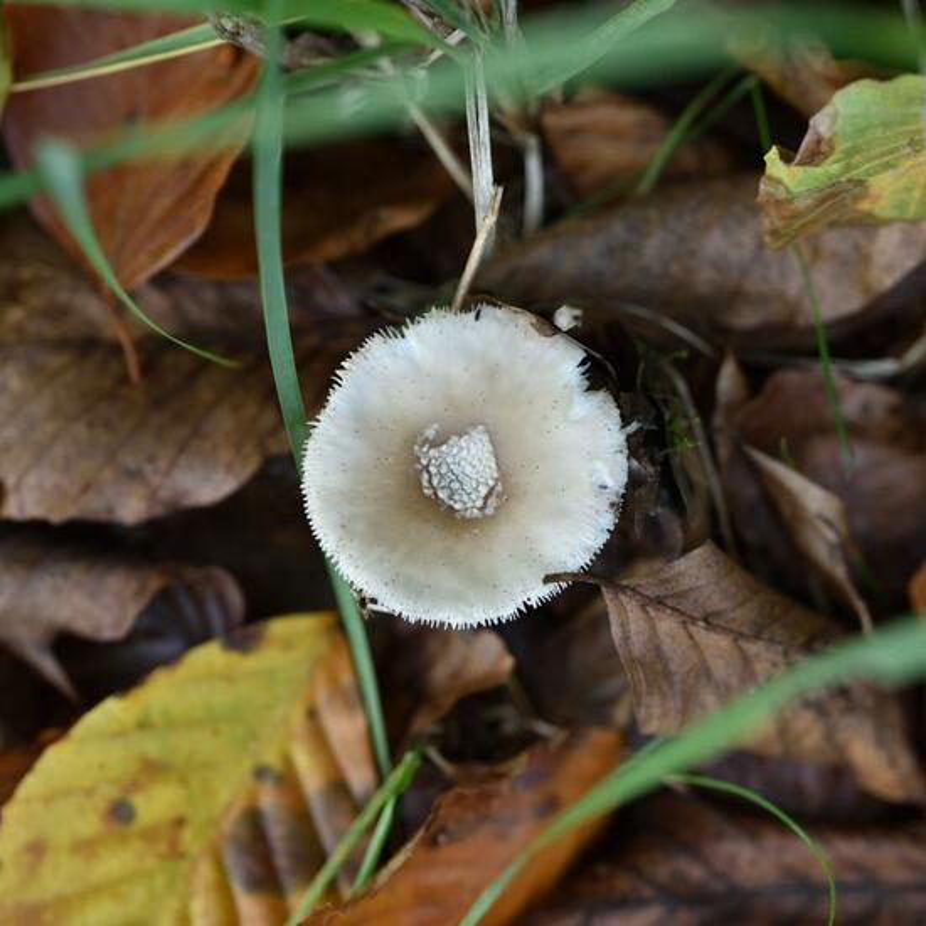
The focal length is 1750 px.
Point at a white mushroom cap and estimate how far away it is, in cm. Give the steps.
Pixel: (465, 465)
Edges: (337, 563), (583, 377)
Size in pixels = sqrt((583 - 337)^2 + (563 - 377)^2) = 308 px
Physical size: about 4.7 cm
Distance = focal length * physical size / size in pixels = 1750 * 4.7 / 308 = 26.7 cm
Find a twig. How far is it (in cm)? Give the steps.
Pixel: (478, 140)
Edges: (475, 47), (485, 250)
Size in pixels = sqrt((485 - 475)^2 + (250 - 47)^2) = 203 px
Physical size: about 3.1 cm
Distance = focal length * physical size / size in pixels = 1750 * 3.1 / 203 = 26.7 cm
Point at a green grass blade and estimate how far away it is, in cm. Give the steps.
Pixel: (288, 362)
Edges: (268, 34), (384, 771)
Size in pixels = sqrt((384 - 268)^2 + (771 - 34)^2) = 746 px
Physical size: about 11.2 cm
Distance = focal length * physical size / size in pixels = 1750 * 11.2 / 746 = 26.3 cm
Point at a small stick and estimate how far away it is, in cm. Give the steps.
Pixel: (477, 250)
Edges: (453, 310), (500, 187)
Size in pixels = sqrt((500 - 453)^2 + (310 - 187)^2) = 132 px
Physical size: about 2.0 cm
Distance = focal length * physical size / size in pixels = 1750 * 2.0 / 132 = 26.5 cm
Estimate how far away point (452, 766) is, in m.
0.315
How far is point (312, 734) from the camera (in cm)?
31.7
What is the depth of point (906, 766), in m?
0.322
